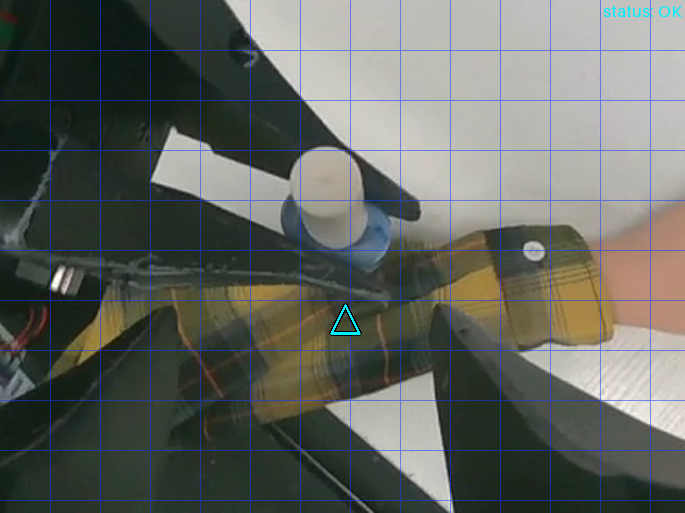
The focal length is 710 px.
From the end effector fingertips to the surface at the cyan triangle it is 299 mm.
